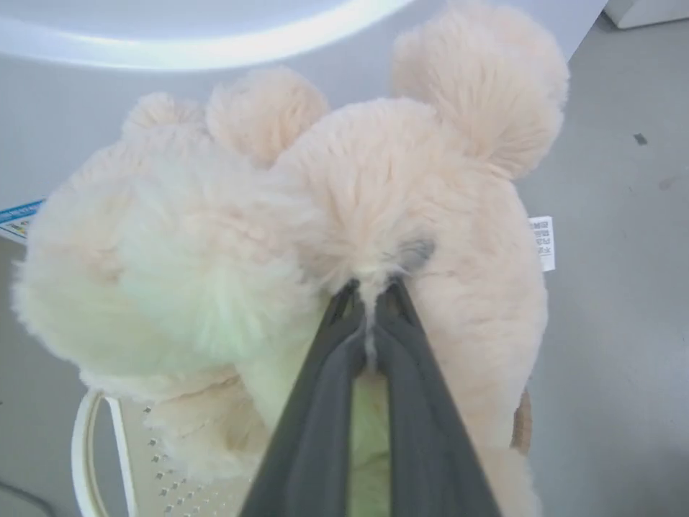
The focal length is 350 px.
What is the distance between the camera and the spot at pixel (626,370)? Answer in a sentence.
From where the picture was taken, the spot at pixel (626,370) is about 0.390 meters away.
I'd like the distance from the camera to the spot at pixel (667,432). Answer in a sentence.
Seen from the camera, the spot at pixel (667,432) lies at a depth of 0.365 meters.
which one closer to camera, the spot at pixel (582,425) or the spot at pixel (395,24)? Answer in a sentence.
Of the spot at pixel (395,24) and the spot at pixel (582,425), the one nearer the lens is the spot at pixel (395,24).
